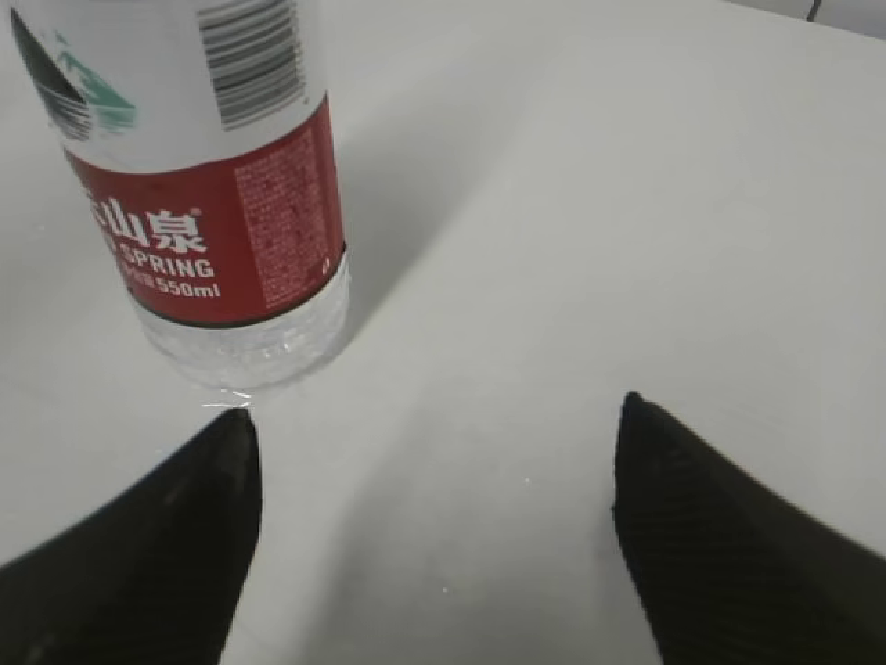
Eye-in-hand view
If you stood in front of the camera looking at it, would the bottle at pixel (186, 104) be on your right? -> yes
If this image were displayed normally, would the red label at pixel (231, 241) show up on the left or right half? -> left
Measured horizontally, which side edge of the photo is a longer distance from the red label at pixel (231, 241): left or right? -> right
